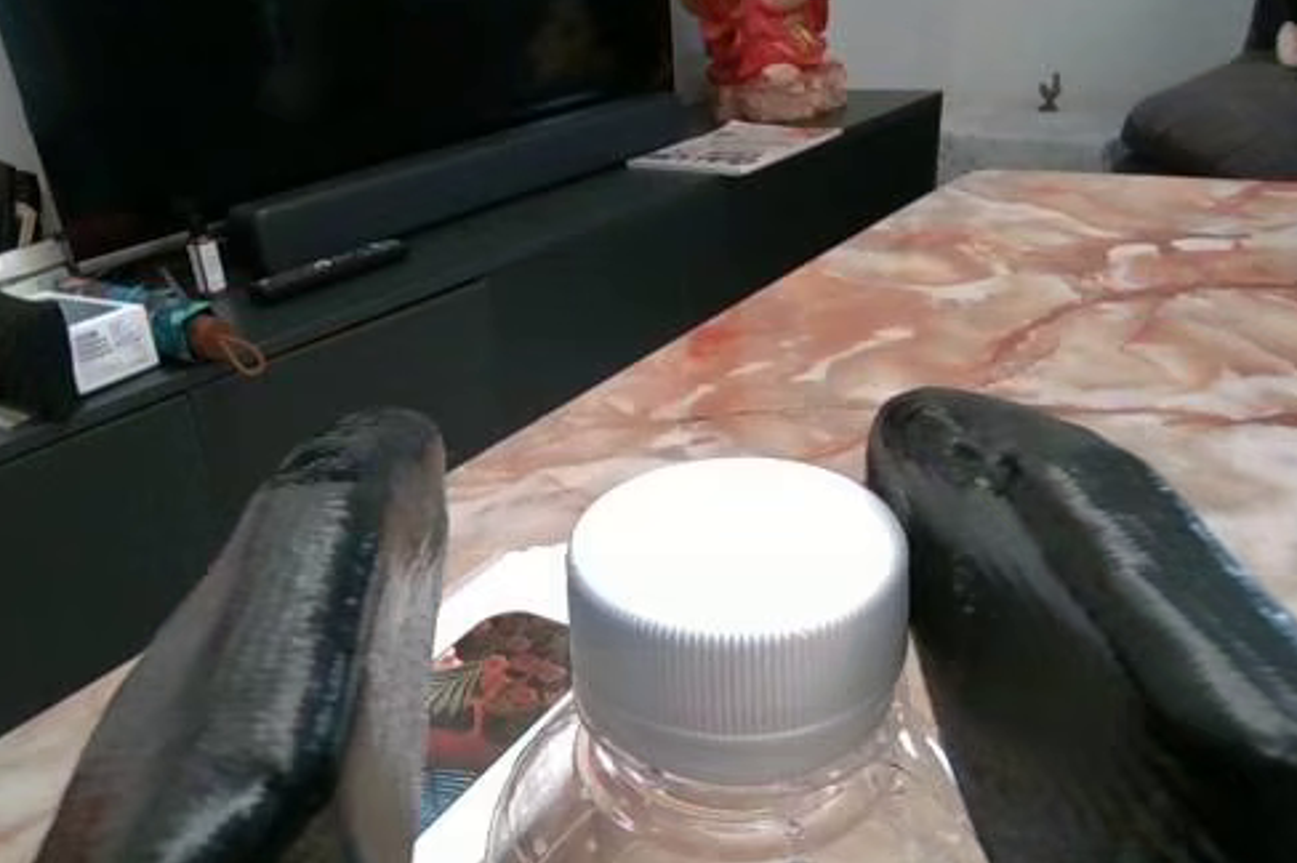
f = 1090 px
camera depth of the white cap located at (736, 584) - 80 mm
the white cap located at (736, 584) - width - 26 mm
